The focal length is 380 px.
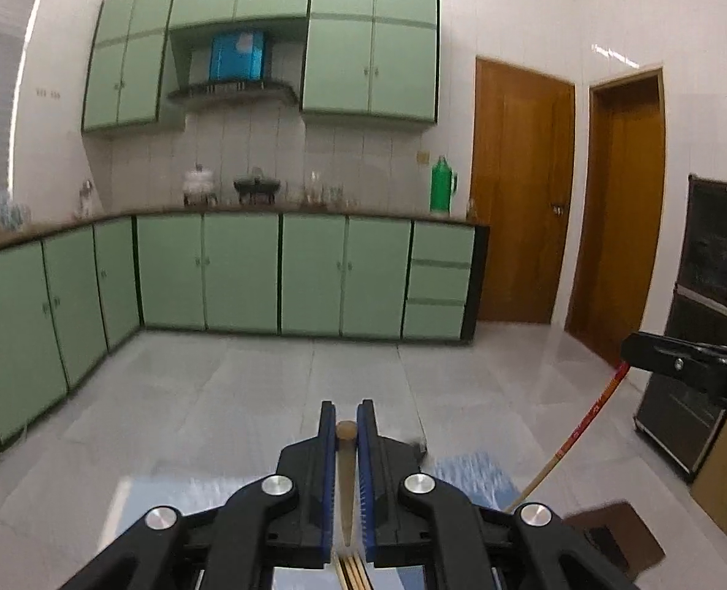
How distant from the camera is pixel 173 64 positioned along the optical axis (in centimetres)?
192.4

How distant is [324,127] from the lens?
7.862ft

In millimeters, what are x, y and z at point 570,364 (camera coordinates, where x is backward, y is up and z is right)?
(-2153, -436, 1352)

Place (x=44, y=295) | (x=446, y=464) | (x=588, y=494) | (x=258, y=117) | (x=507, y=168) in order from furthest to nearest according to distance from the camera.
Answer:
(x=507, y=168), (x=258, y=117), (x=44, y=295), (x=588, y=494), (x=446, y=464)

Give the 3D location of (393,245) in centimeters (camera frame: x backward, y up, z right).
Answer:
(-210.4, 27.6, 17.1)

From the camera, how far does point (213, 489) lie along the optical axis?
44.0cm

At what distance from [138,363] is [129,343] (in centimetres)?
31.1

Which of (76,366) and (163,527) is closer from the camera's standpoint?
(163,527)

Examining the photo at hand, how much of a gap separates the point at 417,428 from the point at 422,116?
168.1 cm

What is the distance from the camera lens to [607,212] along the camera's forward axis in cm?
242.8

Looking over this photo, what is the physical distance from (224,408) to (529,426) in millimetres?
1344

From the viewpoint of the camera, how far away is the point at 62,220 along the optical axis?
1.799m

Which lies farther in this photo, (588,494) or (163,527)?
(588,494)

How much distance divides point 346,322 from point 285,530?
216.8 centimetres

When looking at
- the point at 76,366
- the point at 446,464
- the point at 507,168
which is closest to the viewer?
the point at 446,464

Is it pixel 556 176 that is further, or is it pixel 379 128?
pixel 556 176

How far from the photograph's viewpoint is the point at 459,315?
2.245 metres

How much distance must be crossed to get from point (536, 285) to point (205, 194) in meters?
2.534

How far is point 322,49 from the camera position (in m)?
1.848

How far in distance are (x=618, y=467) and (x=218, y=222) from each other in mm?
2357

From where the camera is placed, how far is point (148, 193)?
7.916ft

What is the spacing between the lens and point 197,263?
2.069 metres

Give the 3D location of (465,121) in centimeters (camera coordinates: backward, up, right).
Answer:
(-243.3, 125.4, 74.1)
